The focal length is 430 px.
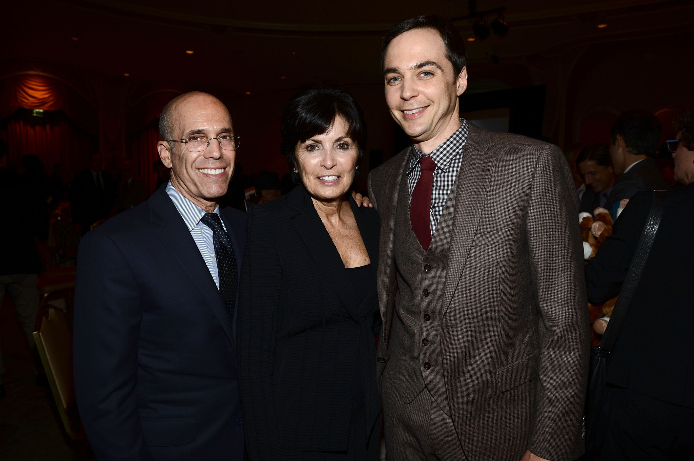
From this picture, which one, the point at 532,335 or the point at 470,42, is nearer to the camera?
the point at 532,335

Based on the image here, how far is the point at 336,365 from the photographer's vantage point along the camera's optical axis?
1.57 m

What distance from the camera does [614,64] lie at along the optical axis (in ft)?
29.4

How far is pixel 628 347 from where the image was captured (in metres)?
1.64

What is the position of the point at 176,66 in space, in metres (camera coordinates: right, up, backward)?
(-4.12, 3.97, -10.49)

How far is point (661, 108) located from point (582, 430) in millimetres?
9320

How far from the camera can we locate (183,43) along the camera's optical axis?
8758 millimetres

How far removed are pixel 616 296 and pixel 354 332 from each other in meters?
1.25

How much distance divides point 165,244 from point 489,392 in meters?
1.13

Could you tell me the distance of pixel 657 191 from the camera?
1.61 m

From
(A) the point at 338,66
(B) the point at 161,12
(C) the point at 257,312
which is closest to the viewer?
(C) the point at 257,312

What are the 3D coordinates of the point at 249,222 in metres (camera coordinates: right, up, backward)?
(-0.35, 0.03, -1.55)

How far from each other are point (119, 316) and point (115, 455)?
1.37 feet

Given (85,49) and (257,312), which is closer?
(257,312)

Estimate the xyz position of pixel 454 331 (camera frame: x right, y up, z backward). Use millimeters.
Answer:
(332, -310, -1334)

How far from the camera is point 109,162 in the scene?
37.1 feet

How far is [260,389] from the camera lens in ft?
4.75

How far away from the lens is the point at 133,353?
4.44ft

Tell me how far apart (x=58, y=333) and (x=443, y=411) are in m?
1.67

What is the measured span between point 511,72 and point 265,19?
5993mm

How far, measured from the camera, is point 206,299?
4.64 ft

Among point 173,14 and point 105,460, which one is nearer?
point 105,460

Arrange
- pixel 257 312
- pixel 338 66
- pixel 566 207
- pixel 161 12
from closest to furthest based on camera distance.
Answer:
1. pixel 566 207
2. pixel 257 312
3. pixel 161 12
4. pixel 338 66
